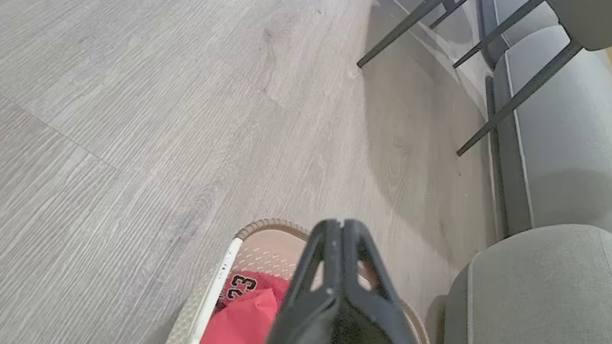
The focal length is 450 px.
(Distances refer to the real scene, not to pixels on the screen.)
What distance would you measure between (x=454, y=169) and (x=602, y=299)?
616mm

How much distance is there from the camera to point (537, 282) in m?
0.623

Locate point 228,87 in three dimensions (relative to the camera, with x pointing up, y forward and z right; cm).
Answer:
(14.5, 77.1, -13.1)

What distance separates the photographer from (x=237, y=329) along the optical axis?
0.492m

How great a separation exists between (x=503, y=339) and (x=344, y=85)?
62.4 centimetres

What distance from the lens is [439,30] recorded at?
1.589 meters

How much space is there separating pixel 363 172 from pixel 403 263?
0.198m

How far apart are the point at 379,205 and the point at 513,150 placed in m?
0.629

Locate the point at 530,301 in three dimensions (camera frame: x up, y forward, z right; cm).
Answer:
(-18.9, 61.3, 32.8)

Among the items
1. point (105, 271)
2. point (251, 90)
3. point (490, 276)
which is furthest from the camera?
point (251, 90)

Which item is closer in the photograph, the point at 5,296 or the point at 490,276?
the point at 5,296

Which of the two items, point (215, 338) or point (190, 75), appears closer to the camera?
point (215, 338)

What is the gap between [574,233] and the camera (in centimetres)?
65.6

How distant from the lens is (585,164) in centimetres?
102.7

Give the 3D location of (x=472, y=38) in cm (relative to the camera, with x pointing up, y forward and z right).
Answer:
(56.0, 177.9, 68.9)

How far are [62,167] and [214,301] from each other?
0.913ft

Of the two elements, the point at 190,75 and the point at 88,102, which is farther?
the point at 190,75

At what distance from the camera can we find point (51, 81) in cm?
58.5

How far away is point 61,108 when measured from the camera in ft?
1.887

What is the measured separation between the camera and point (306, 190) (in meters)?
0.765

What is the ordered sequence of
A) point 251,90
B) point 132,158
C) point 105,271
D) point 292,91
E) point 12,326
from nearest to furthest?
point 12,326 → point 105,271 → point 132,158 → point 251,90 → point 292,91

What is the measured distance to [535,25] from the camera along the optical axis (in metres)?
1.664

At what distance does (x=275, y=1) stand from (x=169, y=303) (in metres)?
0.711
